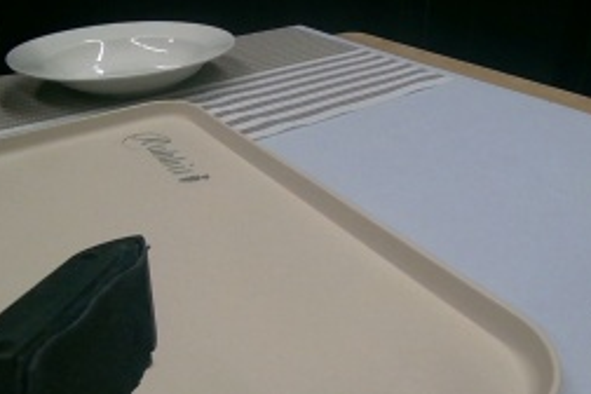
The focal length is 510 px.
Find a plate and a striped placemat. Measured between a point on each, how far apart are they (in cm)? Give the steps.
Plate: pixel (113, 59), depth ≈ 54.5 cm
Striped placemat: pixel (296, 76), depth ≈ 52.8 cm
Difference in the image plane ≈ 19.9 cm
Depth difference = 54.5 - 52.8 = 1.7 cm
Straight-line distance = √(difference in the image plane² + depth difference²) = √(19.9² + 1.7²) = 20.0 cm
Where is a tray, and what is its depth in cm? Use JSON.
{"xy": [348, 381], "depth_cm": 20.4}
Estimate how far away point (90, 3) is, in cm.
69.8
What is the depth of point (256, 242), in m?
0.281
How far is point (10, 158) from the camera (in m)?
0.368
